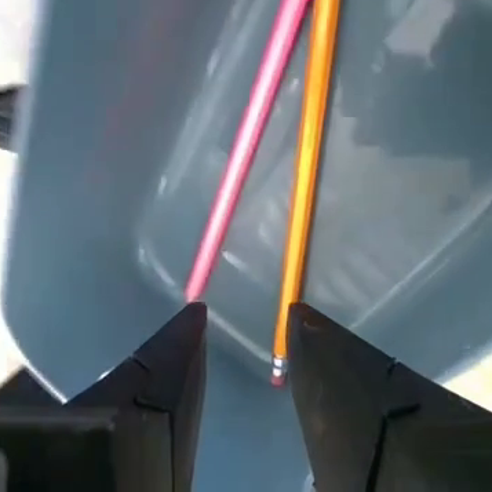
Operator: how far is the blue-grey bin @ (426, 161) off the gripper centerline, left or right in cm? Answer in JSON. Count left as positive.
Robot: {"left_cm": -6.3}
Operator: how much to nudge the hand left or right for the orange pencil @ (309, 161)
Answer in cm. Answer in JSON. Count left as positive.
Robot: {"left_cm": -2.6}
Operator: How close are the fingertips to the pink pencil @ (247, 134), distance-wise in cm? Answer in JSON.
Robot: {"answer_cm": 9.0}
